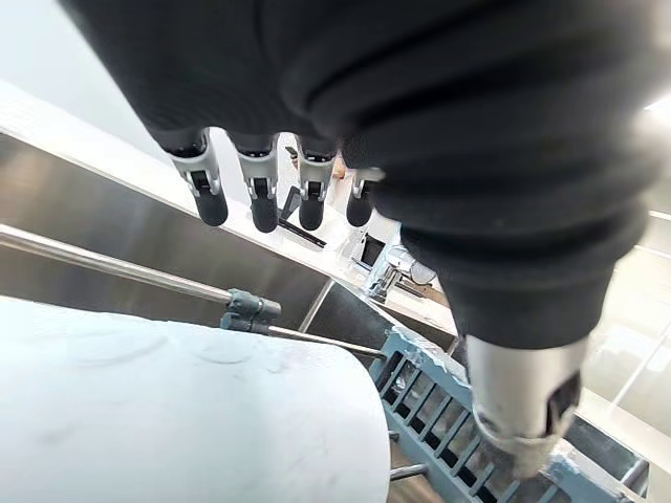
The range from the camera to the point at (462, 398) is 0.290 meters.
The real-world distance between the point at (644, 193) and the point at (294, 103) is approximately 0.068 meters.
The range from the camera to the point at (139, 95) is 0.072 meters.
